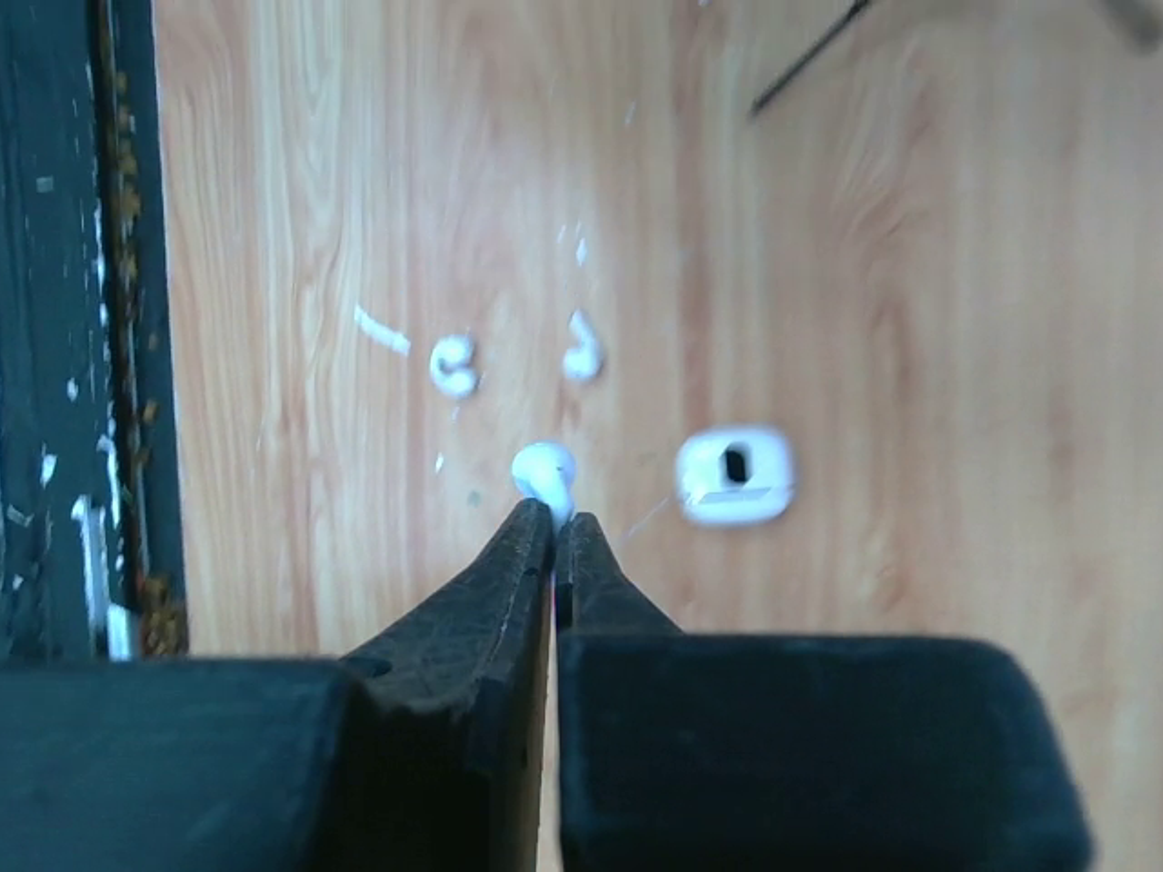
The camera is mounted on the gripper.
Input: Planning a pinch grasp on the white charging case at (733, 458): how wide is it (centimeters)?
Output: Roughly 5.4 centimeters.
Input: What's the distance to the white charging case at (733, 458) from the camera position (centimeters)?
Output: Roughly 36.1 centimeters.
